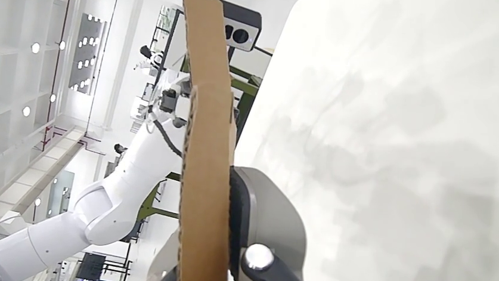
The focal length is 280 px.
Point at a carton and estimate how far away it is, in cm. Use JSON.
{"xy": [206, 124], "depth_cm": 9.5}
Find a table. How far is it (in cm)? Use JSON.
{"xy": [428, 124], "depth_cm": 24.7}
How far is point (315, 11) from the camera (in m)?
0.52
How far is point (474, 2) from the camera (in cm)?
22.7
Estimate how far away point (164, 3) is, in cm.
484.1
